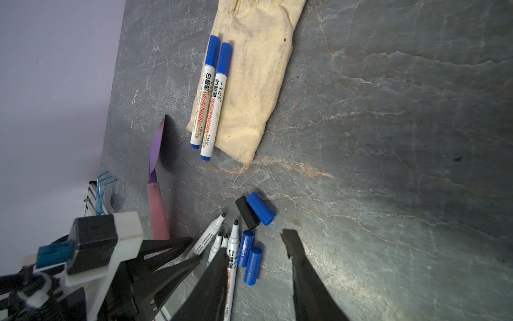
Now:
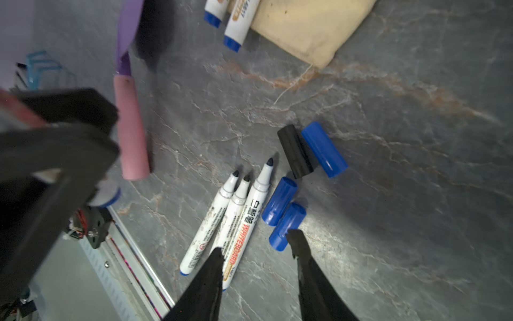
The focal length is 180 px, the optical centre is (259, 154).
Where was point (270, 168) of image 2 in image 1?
[237, 226]
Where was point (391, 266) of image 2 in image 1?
hidden
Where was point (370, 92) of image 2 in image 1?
[276, 170]
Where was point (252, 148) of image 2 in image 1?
[227, 214]
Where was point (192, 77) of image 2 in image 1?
[191, 175]
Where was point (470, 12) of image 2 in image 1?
[305, 126]
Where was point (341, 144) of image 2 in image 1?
[271, 202]
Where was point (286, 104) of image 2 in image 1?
[240, 183]
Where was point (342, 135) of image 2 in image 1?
[270, 197]
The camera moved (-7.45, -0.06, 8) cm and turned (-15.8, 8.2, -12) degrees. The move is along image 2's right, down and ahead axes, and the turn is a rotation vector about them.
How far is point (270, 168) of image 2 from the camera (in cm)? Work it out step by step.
Match in image 1: (237, 226)
Lens distortion: small
With the camera's turn undone = (237, 226) rotated by (15.8, -8.2, 12) degrees = (203, 166)
Parallax in x = 203 - 270 = -67 px
Pixels from centre = 203 - 259 = -56 px
Depth = (focal length * move right - pixels from centre * move ahead) / parallax = (180 * (-7.45) - (-56) * 8) / (-67) = (-1341 - (-448)) / (-67) = -893 / (-67) = 13.3 cm
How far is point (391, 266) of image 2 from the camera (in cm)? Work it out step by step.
Match in image 1: hidden, so can't triangulate
Depth: about 11.3 cm
